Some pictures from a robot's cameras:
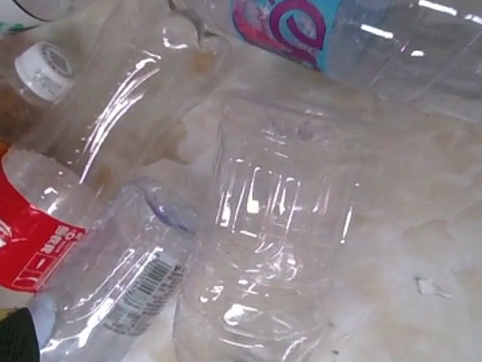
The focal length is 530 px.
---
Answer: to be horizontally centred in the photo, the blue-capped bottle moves left.
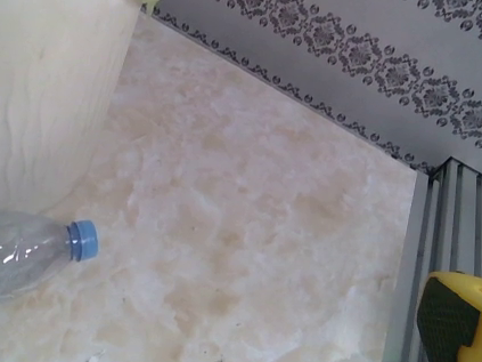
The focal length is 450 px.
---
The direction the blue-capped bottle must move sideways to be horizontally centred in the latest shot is right.
